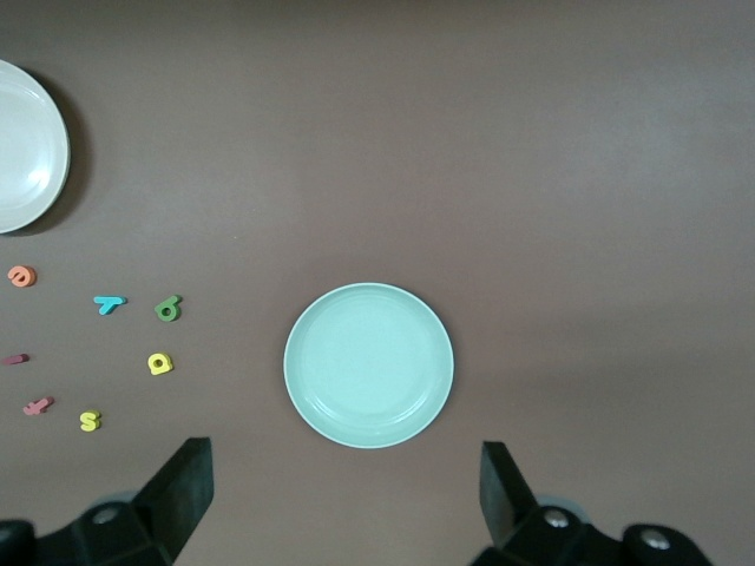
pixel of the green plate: <368, 364>
